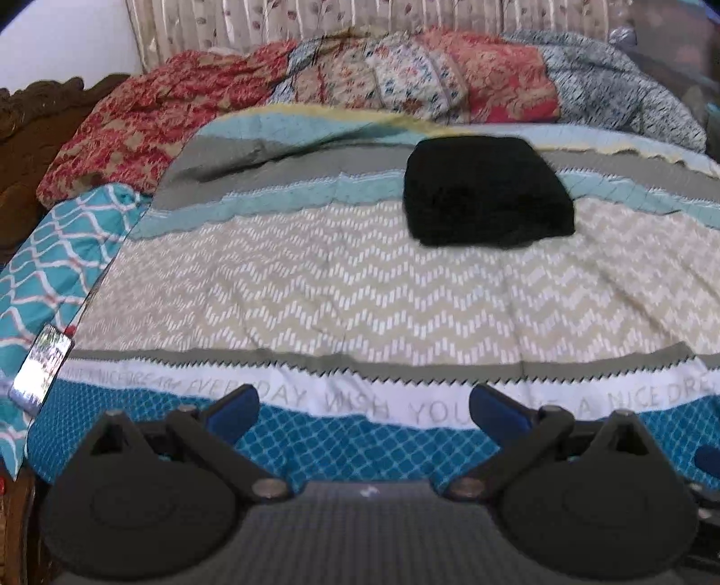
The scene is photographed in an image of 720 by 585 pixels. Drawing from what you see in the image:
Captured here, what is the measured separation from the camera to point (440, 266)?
369 mm

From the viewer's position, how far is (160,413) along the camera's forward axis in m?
0.29

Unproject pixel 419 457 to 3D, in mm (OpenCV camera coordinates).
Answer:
(39, 112, 238)

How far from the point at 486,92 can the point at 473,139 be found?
0.763 ft

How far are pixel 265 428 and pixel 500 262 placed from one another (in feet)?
0.97

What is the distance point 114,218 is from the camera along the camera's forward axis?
1.840 feet

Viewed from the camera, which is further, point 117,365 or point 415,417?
point 117,365

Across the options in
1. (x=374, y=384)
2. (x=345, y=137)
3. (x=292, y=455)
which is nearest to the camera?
(x=292, y=455)

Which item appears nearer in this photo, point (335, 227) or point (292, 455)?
point (292, 455)

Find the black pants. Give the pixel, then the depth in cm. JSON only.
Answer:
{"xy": [488, 193], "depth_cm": 36.4}

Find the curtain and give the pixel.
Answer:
(314, 17)

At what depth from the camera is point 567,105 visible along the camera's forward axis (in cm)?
54.0

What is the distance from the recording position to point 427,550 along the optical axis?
44mm

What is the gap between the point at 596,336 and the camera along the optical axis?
10.63 inches

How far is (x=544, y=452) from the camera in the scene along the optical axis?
7.1cm

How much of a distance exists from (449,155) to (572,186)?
0.663 feet

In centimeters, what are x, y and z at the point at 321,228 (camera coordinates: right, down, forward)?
(-6.2, -11.1, 44.3)

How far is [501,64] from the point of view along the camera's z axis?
1.700ft

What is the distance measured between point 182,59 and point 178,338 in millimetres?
1020

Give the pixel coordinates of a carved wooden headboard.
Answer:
[27,131]

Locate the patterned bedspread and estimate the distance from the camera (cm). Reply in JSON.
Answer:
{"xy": [360, 296], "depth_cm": 35.3}
